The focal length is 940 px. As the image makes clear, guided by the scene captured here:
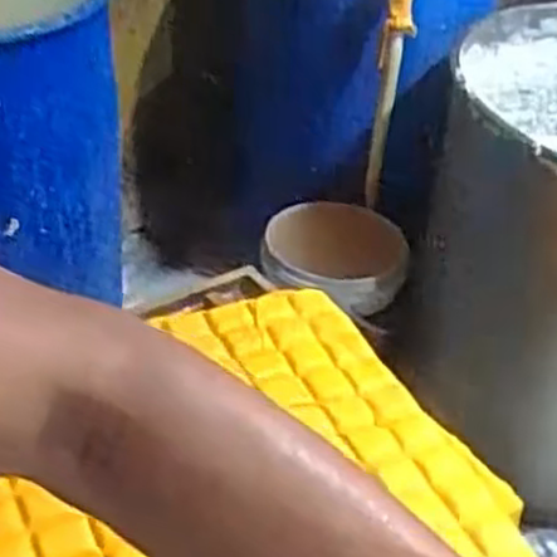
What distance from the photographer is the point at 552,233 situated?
170.0cm

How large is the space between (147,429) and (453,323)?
1646 millimetres

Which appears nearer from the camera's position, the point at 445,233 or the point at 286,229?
the point at 445,233

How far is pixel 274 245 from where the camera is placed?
6.800 ft

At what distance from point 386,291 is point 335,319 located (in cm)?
77.8

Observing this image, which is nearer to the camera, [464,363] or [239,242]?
[464,363]

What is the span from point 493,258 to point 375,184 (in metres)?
0.33

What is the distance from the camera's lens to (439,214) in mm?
1853

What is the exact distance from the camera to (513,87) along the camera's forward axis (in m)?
2.04

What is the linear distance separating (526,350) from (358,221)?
1.447 ft

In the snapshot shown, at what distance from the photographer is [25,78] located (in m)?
1.39

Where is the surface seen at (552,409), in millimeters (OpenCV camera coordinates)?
(561, 268, 1897)

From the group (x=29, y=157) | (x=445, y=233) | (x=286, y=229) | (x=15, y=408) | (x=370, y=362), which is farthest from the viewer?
(x=286, y=229)

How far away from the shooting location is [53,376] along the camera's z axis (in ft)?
1.17

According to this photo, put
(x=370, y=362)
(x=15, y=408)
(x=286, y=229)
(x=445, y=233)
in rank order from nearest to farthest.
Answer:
(x=15, y=408)
(x=370, y=362)
(x=445, y=233)
(x=286, y=229)

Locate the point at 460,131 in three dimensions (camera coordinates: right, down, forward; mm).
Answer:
(335, -270, 1723)

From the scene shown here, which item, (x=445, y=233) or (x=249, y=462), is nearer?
(x=249, y=462)

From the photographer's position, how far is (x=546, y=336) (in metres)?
1.84

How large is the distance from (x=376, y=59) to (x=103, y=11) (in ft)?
1.94

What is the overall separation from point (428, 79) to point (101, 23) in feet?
2.13

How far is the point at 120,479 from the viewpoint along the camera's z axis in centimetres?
36.9

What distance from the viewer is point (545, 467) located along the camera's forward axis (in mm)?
1939

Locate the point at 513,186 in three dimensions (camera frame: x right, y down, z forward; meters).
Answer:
(0.429, -0.168, 1.705)
